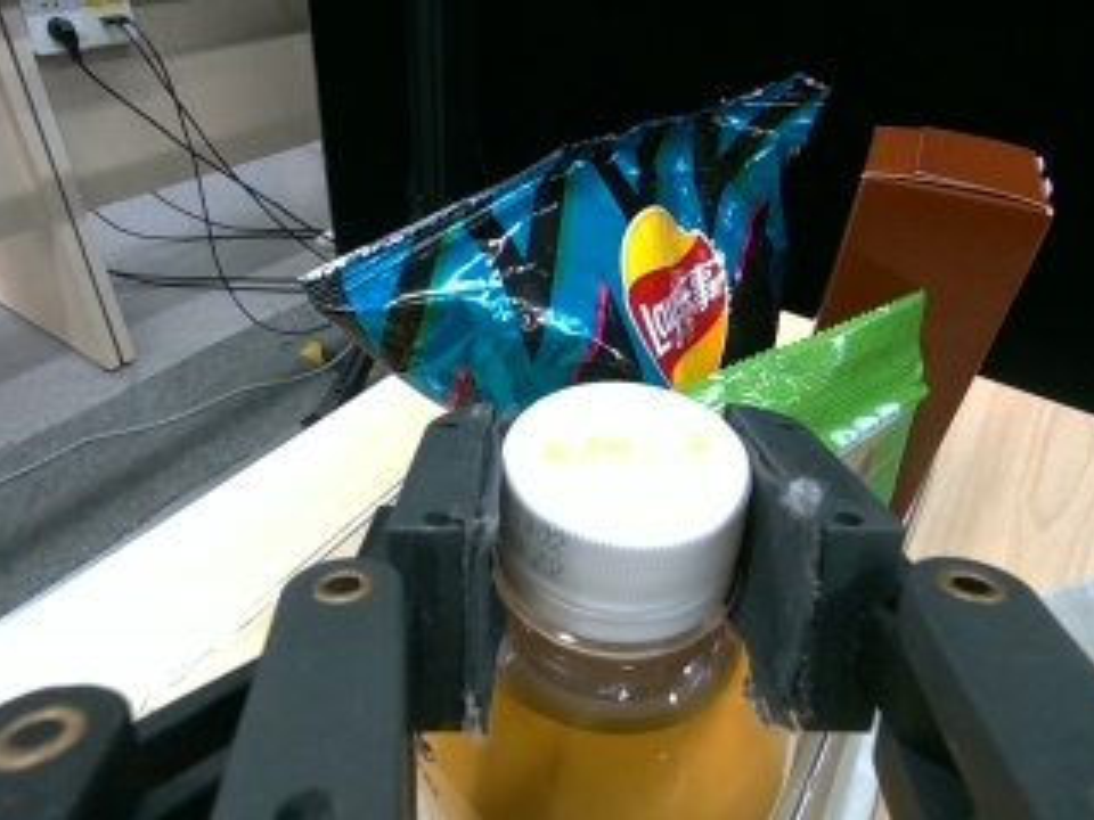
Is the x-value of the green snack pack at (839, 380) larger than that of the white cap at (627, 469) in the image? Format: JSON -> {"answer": "yes"}
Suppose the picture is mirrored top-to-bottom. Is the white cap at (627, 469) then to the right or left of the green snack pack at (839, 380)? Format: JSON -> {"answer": "left"}
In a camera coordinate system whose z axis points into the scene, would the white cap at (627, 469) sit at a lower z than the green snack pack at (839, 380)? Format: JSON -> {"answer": "yes"}
